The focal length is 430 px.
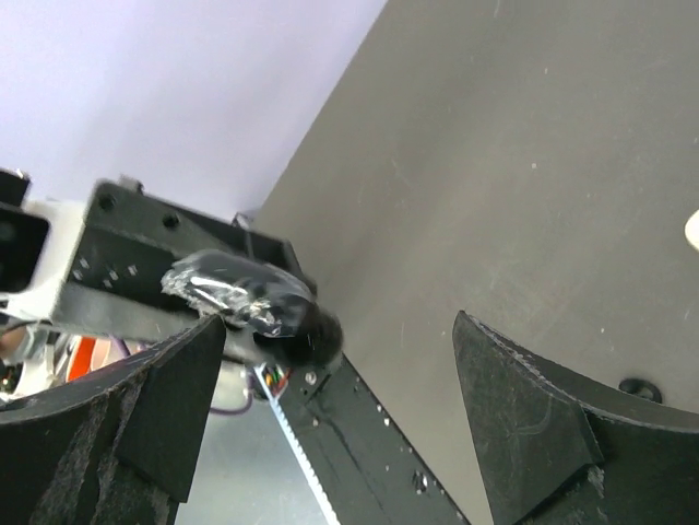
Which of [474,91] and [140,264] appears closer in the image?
[140,264]

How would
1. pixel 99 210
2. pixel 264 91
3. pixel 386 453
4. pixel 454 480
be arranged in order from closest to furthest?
pixel 99 210
pixel 454 480
pixel 386 453
pixel 264 91

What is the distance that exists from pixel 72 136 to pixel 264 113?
28.6 cm

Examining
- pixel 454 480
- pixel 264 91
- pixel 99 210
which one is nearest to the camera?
pixel 99 210

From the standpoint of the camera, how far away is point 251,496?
21.38 inches

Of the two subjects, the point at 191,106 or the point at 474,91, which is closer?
the point at 474,91

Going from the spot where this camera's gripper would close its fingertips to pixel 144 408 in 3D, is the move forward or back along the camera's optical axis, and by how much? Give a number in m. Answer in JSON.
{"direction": "back", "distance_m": 0.060}

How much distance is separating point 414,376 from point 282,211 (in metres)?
0.376

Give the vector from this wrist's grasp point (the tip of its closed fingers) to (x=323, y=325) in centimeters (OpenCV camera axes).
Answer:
(-0.5, 0.1, 0.1)

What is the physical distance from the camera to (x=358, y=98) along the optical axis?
64.6 cm

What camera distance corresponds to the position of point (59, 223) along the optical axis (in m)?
0.218

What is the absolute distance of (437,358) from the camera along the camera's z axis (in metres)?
0.424

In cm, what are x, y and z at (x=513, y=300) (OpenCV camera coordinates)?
(14.9, 3.1, 38.8)

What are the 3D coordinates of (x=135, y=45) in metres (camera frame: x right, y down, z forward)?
(-0.293, -0.303, 0.581)

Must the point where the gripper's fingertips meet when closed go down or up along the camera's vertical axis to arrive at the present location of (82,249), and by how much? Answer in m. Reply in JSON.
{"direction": "up", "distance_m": 0.028}

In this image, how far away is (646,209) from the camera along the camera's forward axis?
33.5 cm

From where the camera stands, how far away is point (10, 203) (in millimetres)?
205

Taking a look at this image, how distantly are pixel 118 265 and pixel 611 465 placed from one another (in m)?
0.218

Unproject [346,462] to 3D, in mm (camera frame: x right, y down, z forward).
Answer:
(-3, 209, 455)

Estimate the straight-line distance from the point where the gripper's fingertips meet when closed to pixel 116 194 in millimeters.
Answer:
134

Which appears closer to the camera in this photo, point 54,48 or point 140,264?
point 140,264

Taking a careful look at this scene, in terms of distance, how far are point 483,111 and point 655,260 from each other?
244mm

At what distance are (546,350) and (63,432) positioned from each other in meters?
0.360

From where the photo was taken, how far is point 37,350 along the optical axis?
1.264 m

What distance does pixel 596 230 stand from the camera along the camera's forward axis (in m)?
0.356

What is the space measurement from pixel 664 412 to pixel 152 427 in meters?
0.099

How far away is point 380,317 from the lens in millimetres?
490
